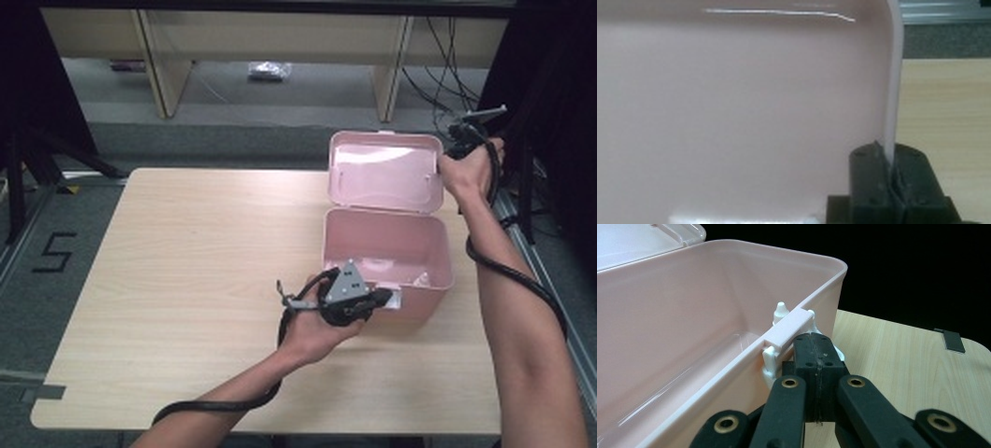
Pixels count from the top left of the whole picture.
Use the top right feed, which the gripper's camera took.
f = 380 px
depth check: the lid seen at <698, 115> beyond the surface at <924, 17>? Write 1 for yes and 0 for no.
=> 0
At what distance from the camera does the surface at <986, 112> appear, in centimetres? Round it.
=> The camera is 27 centimetres from the surface at <986, 112>.
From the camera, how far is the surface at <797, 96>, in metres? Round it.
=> Maybe 0.17 metres.
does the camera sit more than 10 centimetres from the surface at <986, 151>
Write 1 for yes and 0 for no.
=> 1
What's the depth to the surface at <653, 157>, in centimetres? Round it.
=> The camera is 19 centimetres from the surface at <653, 157>.
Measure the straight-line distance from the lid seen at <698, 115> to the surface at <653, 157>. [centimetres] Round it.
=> Around 3 centimetres.
